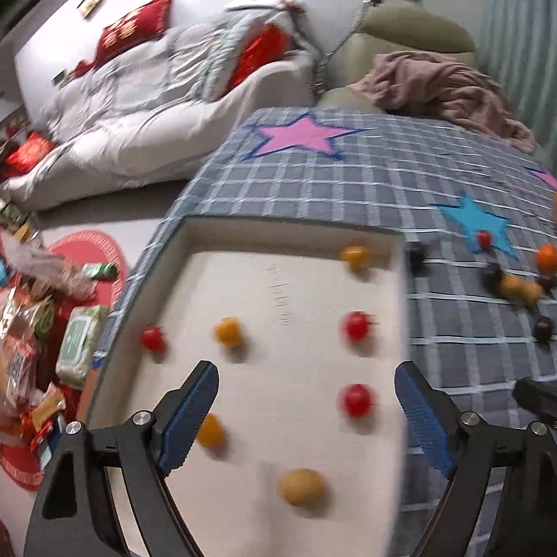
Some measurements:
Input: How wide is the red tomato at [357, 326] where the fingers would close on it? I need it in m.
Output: The physical width of the red tomato at [357, 326] comes out to 0.019 metres.
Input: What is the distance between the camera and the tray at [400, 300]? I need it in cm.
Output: From where the picture was taken, the tray at [400, 300] is about 18.8 centimetres away.
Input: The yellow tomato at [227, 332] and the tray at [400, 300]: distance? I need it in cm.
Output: Taking depth into account, the yellow tomato at [227, 332] and the tray at [400, 300] are 12.7 centimetres apart.
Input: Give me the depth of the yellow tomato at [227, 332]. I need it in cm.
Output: The range from the camera to the yellow tomato at [227, 332] is 17.7 centimetres.
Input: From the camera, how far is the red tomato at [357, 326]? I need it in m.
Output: The z-distance from the camera to the red tomato at [357, 326] is 0.180 metres.
